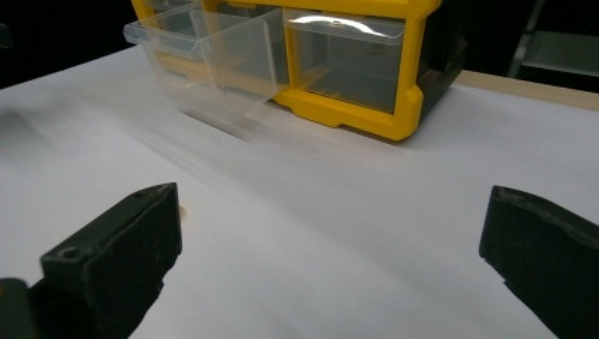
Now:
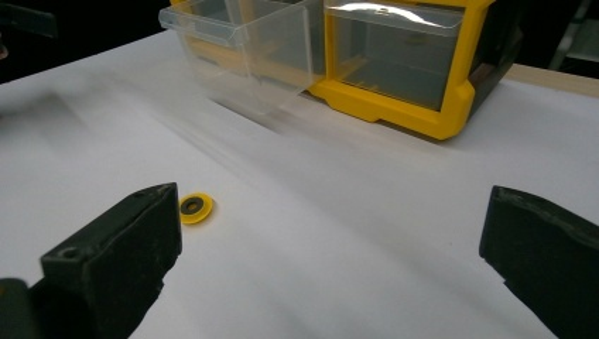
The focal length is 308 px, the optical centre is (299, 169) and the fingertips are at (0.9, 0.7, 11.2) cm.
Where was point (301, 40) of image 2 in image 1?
[264, 51]
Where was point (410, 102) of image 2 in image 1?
[368, 107]
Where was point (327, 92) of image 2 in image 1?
[291, 100]
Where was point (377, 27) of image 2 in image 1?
[336, 39]
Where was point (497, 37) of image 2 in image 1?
[441, 46]
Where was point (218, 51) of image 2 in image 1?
[185, 64]
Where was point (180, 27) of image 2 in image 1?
[144, 41]
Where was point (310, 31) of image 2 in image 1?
[271, 43]
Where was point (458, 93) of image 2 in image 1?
[407, 97]
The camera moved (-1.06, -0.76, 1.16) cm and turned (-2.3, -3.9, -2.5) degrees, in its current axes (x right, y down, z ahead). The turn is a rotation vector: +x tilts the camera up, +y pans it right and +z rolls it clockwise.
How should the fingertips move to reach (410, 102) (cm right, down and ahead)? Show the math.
Same point in image 1: (368, 107)
Lens distortion: small
Corrected for the turn = (368, 107) rotated by (2.3, 3.9, 2.5) degrees = (394, 96)
Shift in x = 394 - 410 = -16 px
Pixels from centre = 394 - 299 = 95 px
Depth = (focal length × move right - pixels from centre × move ahead) / shift = (308 × (-1.06) - 95 × 1.16) / (-16) = (-326.48 - 110.2) / (-16) = -436.68 / (-16) = 27.3 cm
Right of the camera = (x - centre x) × depth / focal length = (410 - 299) × 27.3 / 308 = 9.8 cm
Down from the camera = (y - centre y) × depth / focal length = (102 - 169) × 27.3 / 308 = -5.9 cm
Offset = (right, down, depth) - fingertips = (9.8, -5.9, 27.3) - (0.9, 0.7, 11.2) = (8.9, -6.6, 16.1) cm
Between the fingers? no
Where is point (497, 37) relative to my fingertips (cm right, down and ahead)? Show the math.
Same point in image 1: (441, 46)
Lens distortion: small
Corrected for the turn = (441, 46) rotated by (2.3, 3.9, 2.5) degrees = (476, 34)
Shift in x = 476 - 497 = -21 px
Pixels from centre = 476 - 299 = 177 px
Depth = (focal length × move right - pixels from centre × move ahead) / shift = (308 × (-1.06) - 177 × 1.16) / (-21) = (-326.48 - 205.32) / (-21) = -531.8 / (-21) = 25.3 cm
Right of the camera ≈ 16.5 cm
Down from the camera ≈ -11.0 cm
Offset = (right, down, depth) - fingertips = (16.5, -11.0, 25.3) - (0.9, 0.7, 11.2) = (15.6, -11.7, 14.1) cm
Between the fingers? no
